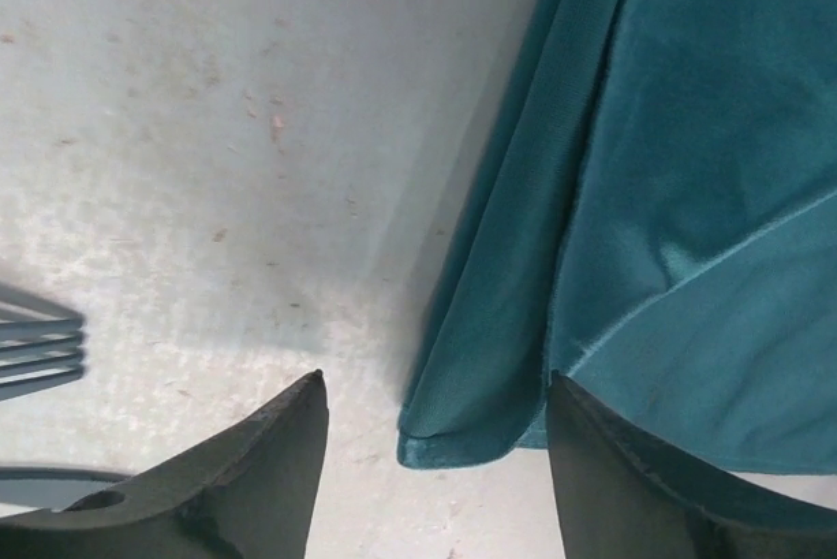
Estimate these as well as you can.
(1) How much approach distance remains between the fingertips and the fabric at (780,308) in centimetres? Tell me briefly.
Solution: Something like 4.5 cm.
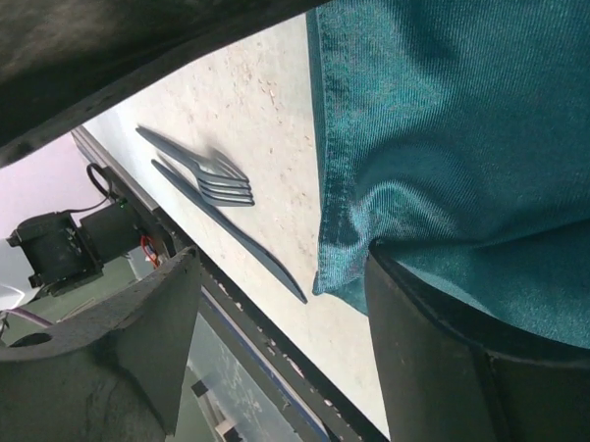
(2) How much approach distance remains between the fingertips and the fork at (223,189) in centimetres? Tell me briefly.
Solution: Something like 8.1 cm.
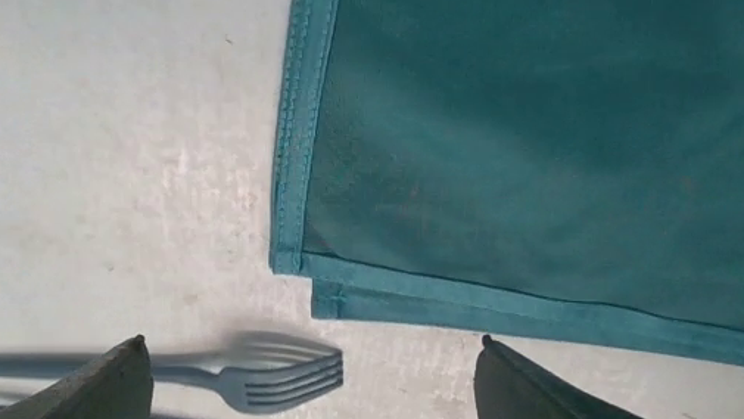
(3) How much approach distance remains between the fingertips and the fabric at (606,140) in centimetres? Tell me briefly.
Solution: Something like 6.7 cm.
